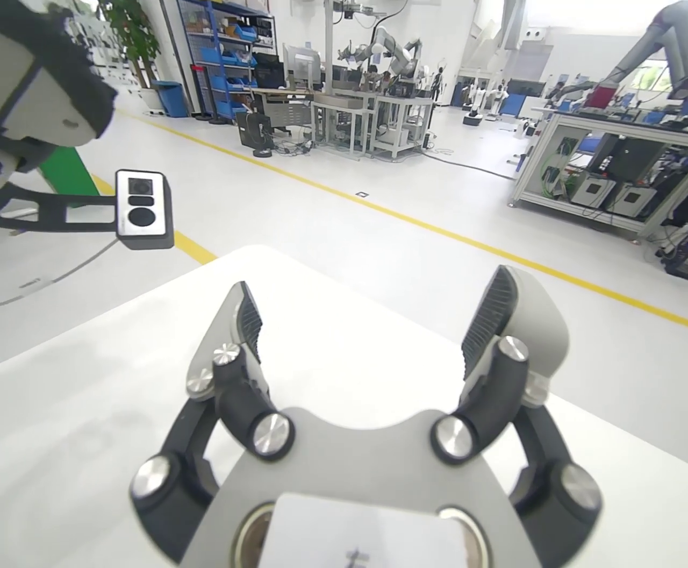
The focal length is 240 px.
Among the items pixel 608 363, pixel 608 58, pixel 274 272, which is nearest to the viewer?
pixel 274 272

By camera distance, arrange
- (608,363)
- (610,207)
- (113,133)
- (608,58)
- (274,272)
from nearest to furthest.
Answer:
(274,272)
(608,363)
(610,207)
(113,133)
(608,58)

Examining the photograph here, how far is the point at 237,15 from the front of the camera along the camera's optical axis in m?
3.896

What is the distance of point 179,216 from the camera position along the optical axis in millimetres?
1890

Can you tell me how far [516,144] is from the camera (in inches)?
221.00

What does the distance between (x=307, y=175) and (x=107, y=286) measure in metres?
2.134

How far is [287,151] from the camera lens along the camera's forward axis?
3474 millimetres

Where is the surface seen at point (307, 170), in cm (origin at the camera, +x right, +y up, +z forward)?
(-72.5, 121.2, 303.6)

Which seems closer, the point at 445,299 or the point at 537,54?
the point at 445,299

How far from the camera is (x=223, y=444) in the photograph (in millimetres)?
294

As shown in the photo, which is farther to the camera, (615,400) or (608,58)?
(608,58)

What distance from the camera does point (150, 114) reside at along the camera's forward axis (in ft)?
13.851

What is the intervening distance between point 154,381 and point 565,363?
162.2cm

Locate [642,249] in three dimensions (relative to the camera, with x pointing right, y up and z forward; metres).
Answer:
(2.598, 0.153, 2.240)

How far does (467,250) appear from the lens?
6.477ft

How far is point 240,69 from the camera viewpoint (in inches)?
159.92

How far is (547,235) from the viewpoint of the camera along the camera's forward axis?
229.0 centimetres

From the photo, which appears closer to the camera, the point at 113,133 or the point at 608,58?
the point at 113,133

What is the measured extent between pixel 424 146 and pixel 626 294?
3.754 m

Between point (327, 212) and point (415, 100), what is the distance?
8.656 ft

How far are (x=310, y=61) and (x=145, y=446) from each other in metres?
4.633

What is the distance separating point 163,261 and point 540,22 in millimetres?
8540

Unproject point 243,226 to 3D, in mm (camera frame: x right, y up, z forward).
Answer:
(-960, 309, 1894)
